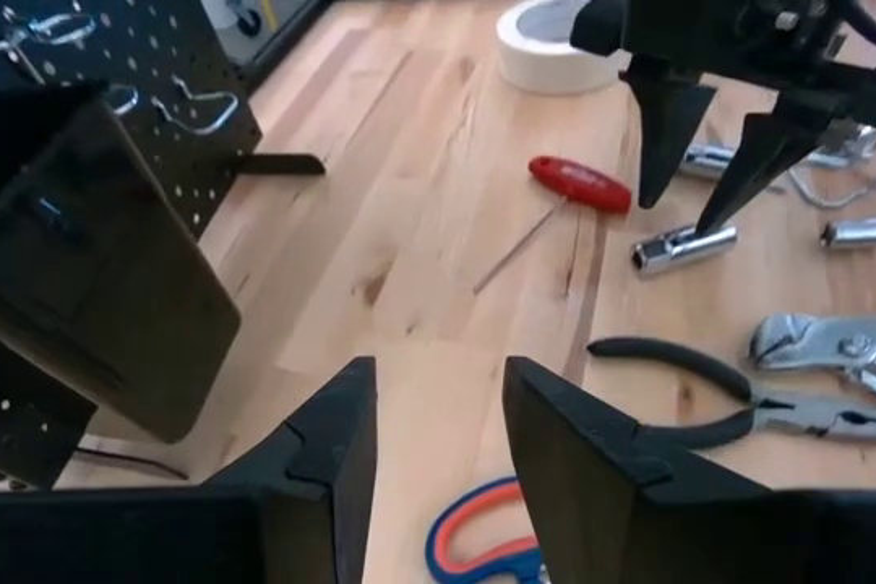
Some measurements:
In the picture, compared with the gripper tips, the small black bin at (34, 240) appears higher.
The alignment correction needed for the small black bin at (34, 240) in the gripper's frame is 4.8 in to the left and 0.7 in up.
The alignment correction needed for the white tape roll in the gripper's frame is 4.2 in to the right and 3.5 in up.
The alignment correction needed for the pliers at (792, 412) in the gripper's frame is 6.7 in to the right and 3.1 in down.
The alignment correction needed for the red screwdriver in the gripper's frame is 4.2 in to the right and 0.3 in up.
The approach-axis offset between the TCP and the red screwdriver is 10.5 in.
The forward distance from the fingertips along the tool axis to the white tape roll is 14.9 in.
